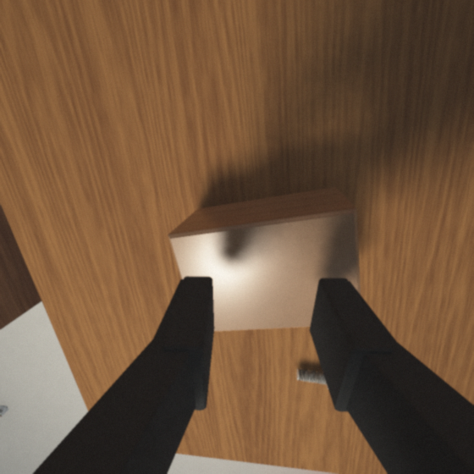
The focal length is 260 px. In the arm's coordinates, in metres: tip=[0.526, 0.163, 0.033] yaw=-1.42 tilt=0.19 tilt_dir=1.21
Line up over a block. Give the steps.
Block: pixel (269, 256)
Going straight down, the gripper lands at: (267, 272)
Error right in the picture: about 0.001 m
Error up in the picture: about 0.008 m
Picture right, in the arm's axes = (cos(yaw), sin(yaw)) = (cos(-1.42), sin(-1.42)) = (0.150, -0.989)
Picture up, in the arm's axes = (-sin(yaw), cos(yaw)) = (0.989, 0.150)
Move = error right * picture right + error up * picture up = 0.001 * (0.150, -0.989) + 0.008 * (0.989, 0.150) = (0.008, 0.000) m
New position = tip + move = (0.526, 0.163) + (0.008, 0.000) = (0.534, 0.163) m
Distance to move = sqrt(0.008^2 + 0.000^2) = 0.008 m
Lined up to begin with (within 0.02 m)? 0.008 < 0.02, so yes
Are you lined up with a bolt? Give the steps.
Bolt: pixel (311, 376)
Going straight down, the gripper lands at: (267, 272)
Error right in the picture: about 0.033 m
Error up in the picture: about -0.095 m
Picture right, in the arm's axes = (cos(yaw), sin(yaw)) = (cos(-1.42), sin(-1.42)) = (0.150, -0.989)
Picture up, in the arm's axes = (-sin(yaw), cos(yaw)) = (0.989, 0.150)
Move = error right * picture right + error up * picture up = 0.033 * (0.150, -0.989) + (-0.095) * (0.989, 0.150) = (-0.089, -0.047) m
New position = tip + move = (0.526, 0.163) + (-0.089, -0.047) = (0.437, 0.116) m
Distance to move = sqrt((-0.089)^2 + (-0.047)^2) = 0.101 m
Lined up (within 0.02 m)? 0.101 >= 0.02, so no
